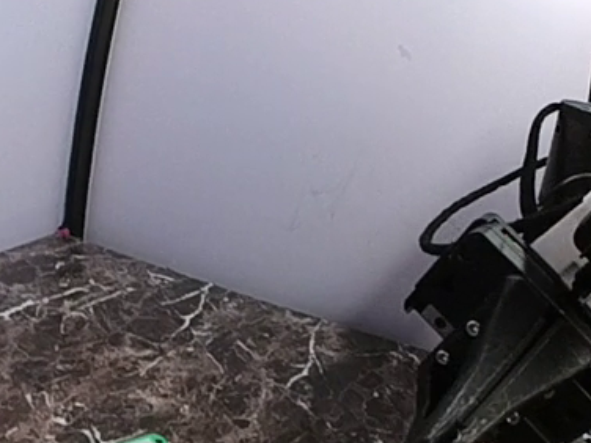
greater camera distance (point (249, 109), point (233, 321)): point (249, 109)
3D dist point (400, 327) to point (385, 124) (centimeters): 30.7
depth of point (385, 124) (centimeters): 75.6
